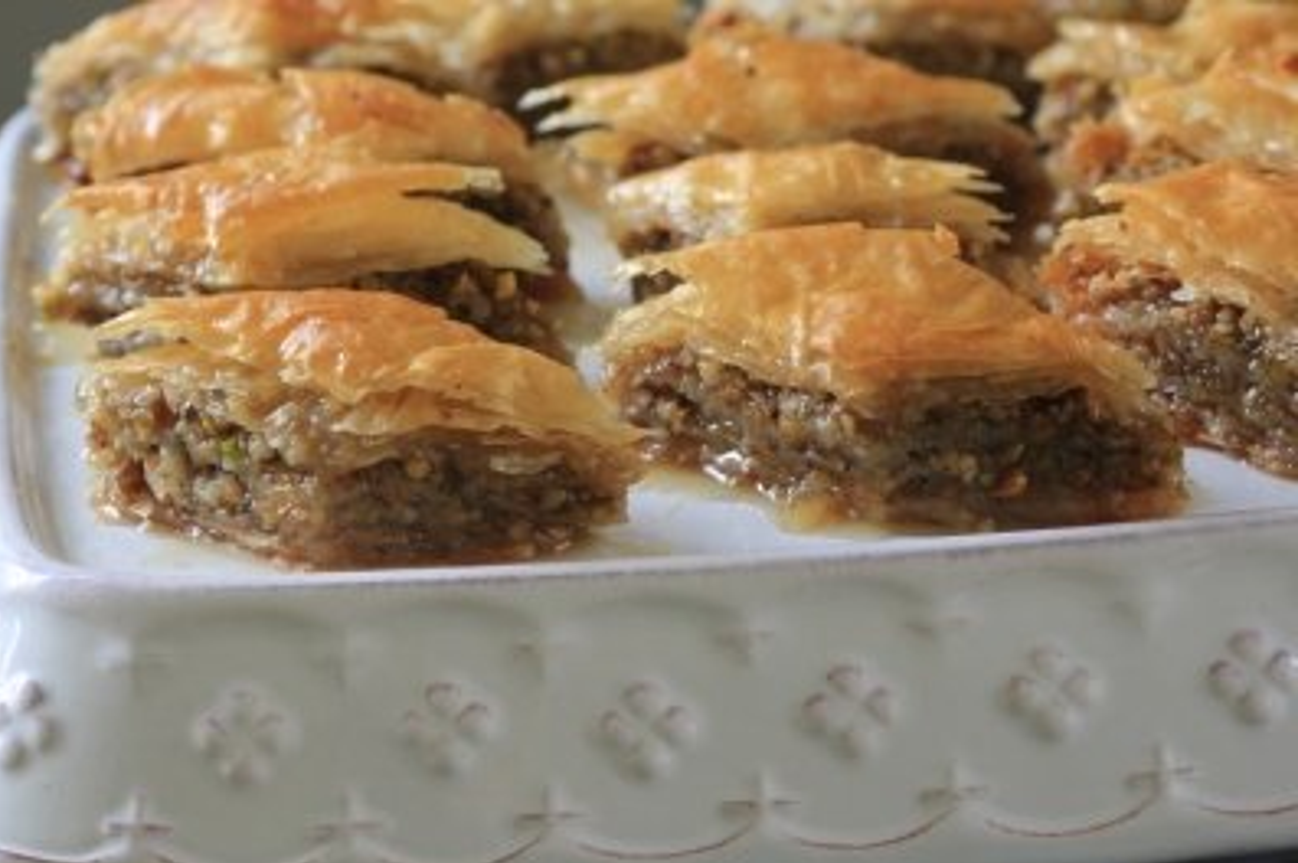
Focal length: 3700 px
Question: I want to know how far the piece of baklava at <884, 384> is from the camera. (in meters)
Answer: Depth: 0.354 m.

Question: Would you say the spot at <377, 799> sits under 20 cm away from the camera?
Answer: No.

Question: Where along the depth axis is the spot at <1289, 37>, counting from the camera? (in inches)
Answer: 17.5 in, roughly.

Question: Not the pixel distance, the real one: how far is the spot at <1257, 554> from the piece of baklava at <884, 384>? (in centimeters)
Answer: Looks like 4.2 cm.

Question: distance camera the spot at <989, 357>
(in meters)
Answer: Roughly 0.353 m.

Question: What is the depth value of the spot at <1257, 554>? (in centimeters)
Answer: It's about 33.1 cm away.

